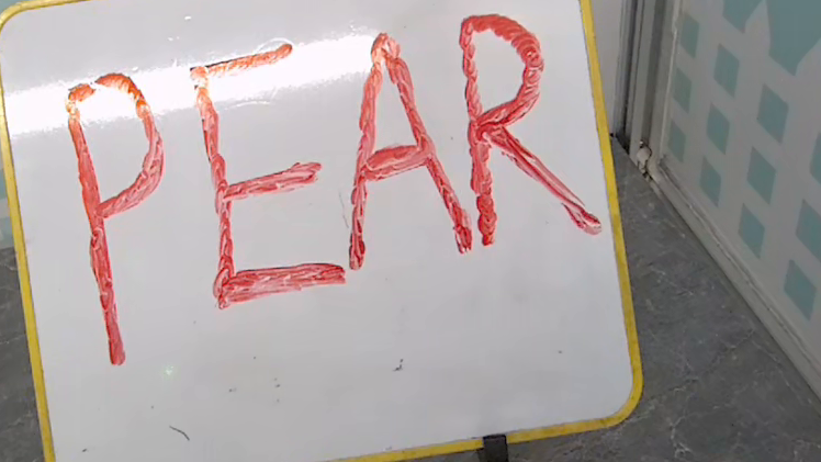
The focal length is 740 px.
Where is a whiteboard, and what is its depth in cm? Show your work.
Location: (273, 352)
Opposite edges: (18, 257), (612, 167)
Size in the image = sqrt((612 - 18)^2 + (257 - 167)^2) = 601 px
Real size ≈ 35.3 cm
Depth = focal length * real size / size in the image = 740 * 35.3 / 601 = 43.5 cm
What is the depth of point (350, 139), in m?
0.434
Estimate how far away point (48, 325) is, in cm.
43.4
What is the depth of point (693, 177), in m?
0.658
